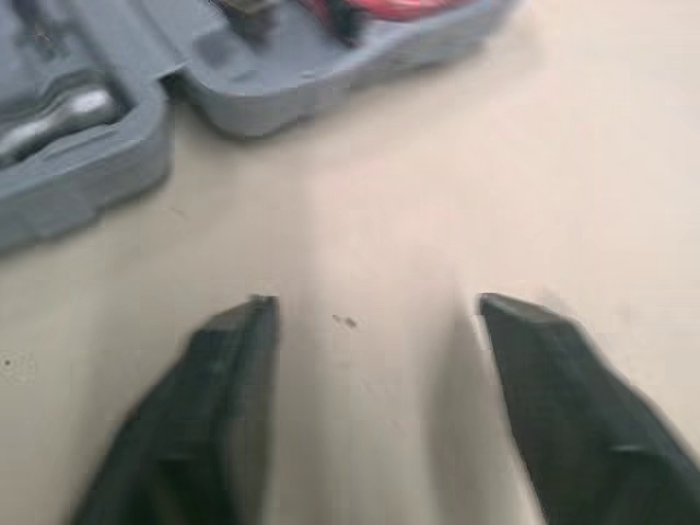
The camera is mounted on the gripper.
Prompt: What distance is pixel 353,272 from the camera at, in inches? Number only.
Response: 4.4

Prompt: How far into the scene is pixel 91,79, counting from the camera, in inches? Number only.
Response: 4.5

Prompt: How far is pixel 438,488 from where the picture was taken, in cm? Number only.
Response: 8.8

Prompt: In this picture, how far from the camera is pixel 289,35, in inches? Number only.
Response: 5.1

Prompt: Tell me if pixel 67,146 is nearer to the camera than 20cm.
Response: Yes.

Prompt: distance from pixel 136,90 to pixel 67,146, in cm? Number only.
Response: 2.3

